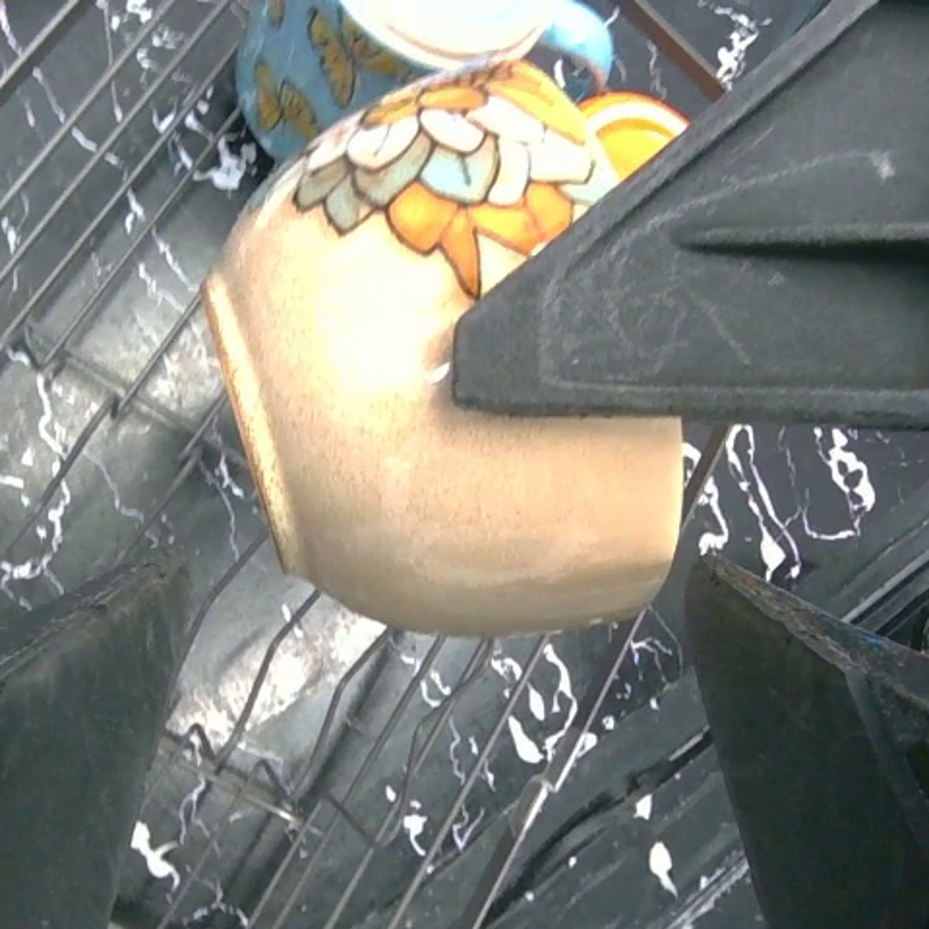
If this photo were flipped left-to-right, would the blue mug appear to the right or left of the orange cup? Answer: right
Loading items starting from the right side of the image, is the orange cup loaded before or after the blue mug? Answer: before
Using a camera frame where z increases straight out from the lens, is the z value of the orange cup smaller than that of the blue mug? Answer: no
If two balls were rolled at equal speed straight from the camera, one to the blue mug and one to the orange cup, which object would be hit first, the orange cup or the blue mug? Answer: the blue mug
